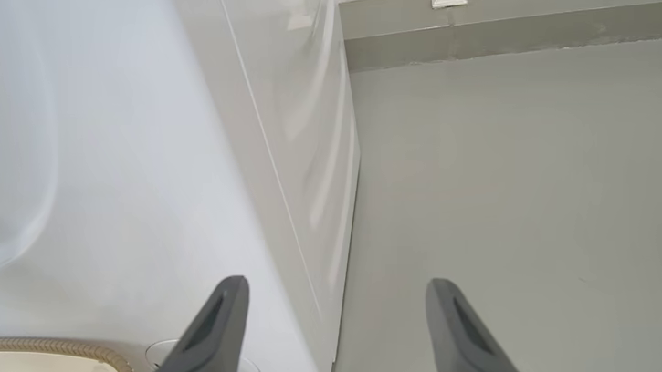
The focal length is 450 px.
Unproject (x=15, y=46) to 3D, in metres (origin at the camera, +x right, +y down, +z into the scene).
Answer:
(-0.156, -0.070, 0.218)

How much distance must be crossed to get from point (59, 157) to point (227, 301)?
202 mm

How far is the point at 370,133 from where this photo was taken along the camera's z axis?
0.762 metres

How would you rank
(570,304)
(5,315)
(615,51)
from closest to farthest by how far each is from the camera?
1. (5,315)
2. (570,304)
3. (615,51)

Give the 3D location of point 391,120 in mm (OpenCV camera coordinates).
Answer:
(104, -112, 779)

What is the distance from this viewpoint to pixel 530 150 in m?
0.652

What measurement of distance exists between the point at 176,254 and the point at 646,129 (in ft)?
2.182

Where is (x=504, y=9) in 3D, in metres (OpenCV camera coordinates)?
(0.325, -0.331, 0.857)

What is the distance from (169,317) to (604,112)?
26.63 inches

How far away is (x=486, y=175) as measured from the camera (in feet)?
2.073

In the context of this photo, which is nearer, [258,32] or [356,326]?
[258,32]

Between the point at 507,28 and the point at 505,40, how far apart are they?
2.1 cm

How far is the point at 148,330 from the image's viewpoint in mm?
359

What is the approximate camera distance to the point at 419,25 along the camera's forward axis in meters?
0.862

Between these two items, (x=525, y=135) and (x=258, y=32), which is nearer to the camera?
(x=258, y=32)

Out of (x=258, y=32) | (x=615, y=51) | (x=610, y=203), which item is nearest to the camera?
(x=258, y=32)

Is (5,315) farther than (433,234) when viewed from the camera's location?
No

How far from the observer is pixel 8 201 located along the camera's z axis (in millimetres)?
294

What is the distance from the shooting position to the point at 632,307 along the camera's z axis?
44.4cm

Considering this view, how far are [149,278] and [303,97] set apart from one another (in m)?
0.184

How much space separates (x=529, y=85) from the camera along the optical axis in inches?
30.64

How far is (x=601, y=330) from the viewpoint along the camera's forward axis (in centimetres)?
43.3

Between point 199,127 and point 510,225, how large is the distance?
452 mm
